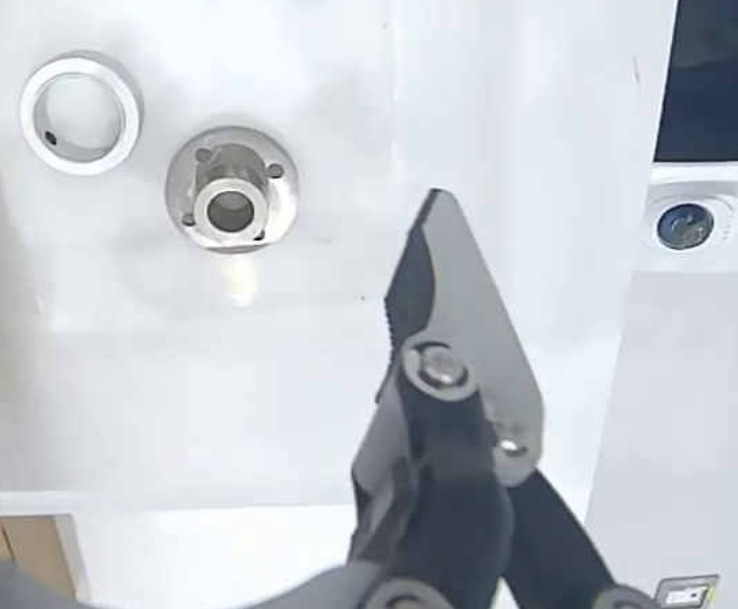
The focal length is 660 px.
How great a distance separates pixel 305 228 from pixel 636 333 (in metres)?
1.078

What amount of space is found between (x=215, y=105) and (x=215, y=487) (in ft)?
0.476

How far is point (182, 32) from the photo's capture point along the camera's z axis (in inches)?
9.25

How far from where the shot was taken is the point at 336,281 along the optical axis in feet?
1.006

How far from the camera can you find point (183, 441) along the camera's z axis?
0.265m

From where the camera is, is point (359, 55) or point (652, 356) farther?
point (652, 356)

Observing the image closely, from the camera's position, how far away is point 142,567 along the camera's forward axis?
0.394 metres

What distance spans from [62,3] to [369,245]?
16.4 cm

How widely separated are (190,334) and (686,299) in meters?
1.095

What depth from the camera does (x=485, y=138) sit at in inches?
11.01

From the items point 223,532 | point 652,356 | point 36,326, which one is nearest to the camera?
point 36,326

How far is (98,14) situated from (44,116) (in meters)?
0.048

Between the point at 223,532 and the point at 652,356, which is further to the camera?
the point at 652,356

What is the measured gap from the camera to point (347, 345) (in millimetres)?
324

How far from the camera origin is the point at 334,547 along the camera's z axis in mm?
401

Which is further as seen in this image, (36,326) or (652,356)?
(652,356)

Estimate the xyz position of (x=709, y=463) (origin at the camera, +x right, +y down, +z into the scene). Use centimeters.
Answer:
(60.8, 28.3, 146.5)

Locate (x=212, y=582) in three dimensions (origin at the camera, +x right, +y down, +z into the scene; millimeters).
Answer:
(-92, 165, 408)

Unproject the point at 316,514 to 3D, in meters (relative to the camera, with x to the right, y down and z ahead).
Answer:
(-0.029, 0.113, 0.385)

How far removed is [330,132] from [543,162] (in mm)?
87

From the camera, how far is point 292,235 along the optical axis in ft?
0.952

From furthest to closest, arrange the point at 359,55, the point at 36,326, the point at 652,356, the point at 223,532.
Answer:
the point at 652,356, the point at 223,532, the point at 36,326, the point at 359,55

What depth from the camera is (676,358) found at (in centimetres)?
130.6
